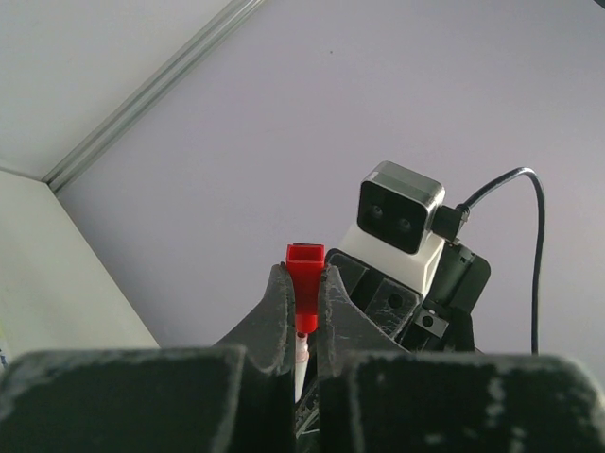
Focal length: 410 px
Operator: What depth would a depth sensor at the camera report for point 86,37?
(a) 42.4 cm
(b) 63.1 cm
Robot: (b) 63.1 cm
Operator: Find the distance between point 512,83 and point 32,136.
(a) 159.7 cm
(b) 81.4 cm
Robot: (b) 81.4 cm
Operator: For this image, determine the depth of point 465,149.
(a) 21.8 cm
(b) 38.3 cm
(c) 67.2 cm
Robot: (c) 67.2 cm
